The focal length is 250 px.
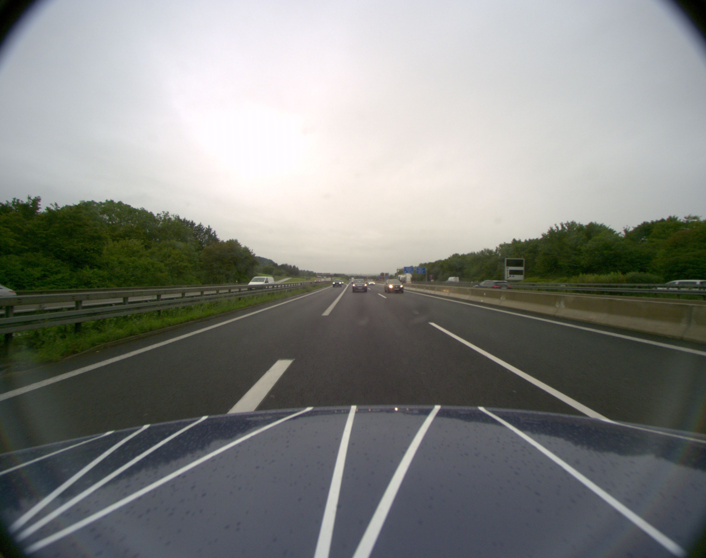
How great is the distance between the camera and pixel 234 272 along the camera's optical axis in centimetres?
4892

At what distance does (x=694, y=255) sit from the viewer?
3260 centimetres

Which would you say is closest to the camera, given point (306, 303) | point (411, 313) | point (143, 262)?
point (411, 313)

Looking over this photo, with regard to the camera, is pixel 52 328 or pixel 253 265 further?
pixel 253 265

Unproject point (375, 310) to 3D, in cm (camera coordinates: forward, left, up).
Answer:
(1311, -112, -151)

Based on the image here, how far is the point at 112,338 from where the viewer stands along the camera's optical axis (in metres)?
6.61

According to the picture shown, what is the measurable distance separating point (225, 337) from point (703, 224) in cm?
6214

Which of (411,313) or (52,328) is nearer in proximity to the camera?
(52,328)

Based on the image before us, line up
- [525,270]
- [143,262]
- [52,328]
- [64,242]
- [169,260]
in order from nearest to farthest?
[52,328] → [64,242] → [143,262] → [169,260] → [525,270]

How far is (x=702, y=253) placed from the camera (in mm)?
33107

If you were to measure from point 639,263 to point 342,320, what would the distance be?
5580 centimetres

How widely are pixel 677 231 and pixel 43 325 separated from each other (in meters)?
66.7

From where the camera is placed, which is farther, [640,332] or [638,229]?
[638,229]

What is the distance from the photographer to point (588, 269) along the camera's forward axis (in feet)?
168

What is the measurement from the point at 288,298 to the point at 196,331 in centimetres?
1433

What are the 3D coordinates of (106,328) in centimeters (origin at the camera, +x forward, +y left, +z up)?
(712, 711, -133)

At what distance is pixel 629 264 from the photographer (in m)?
40.2

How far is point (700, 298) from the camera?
16.8 m

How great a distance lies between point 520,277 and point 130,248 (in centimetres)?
7877

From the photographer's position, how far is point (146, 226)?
53.8m

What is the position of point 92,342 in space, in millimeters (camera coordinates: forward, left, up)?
(6201, 6549, -1512)

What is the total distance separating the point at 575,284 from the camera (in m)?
26.2

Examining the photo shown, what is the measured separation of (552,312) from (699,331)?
4011mm
